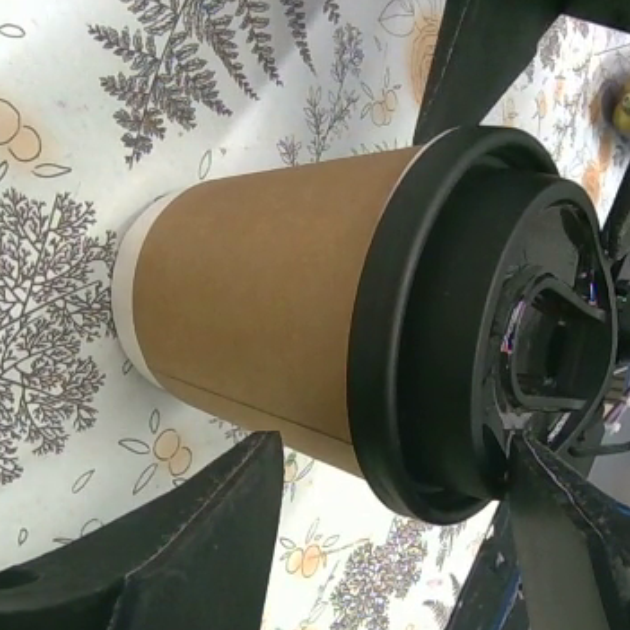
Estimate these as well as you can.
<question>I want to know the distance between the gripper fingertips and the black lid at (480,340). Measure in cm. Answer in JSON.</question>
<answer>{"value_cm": 3.6}</answer>
